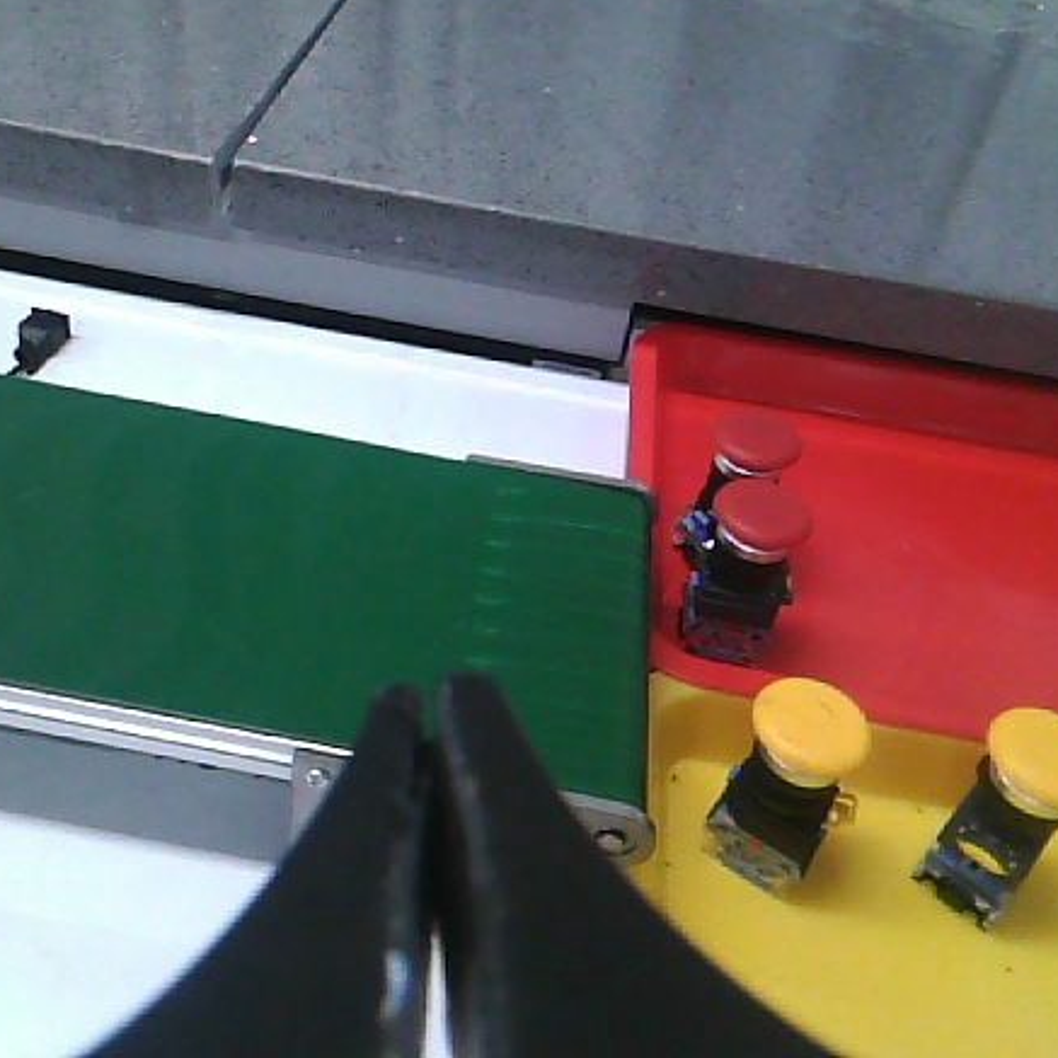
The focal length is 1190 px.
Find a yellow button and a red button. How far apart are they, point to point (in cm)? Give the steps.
Yellow button: pixel (812, 729), depth ≈ 38.3 cm
Red button: pixel (759, 514), depth ≈ 46.3 cm
Offset across the image ≈ 6.5 cm
Depth offset = 46.3 - 38.3 = 8.0 cm
Straight-line distance = sqrt(offset across the image^2 + depth offset^2) = sqrt(6.5^2 + 8.0^2) = 10.3 cm
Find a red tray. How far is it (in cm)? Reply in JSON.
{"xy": [1005, 550], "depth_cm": 57.5}
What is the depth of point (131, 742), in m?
0.380
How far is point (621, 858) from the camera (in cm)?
37.2
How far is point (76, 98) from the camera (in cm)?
64.5
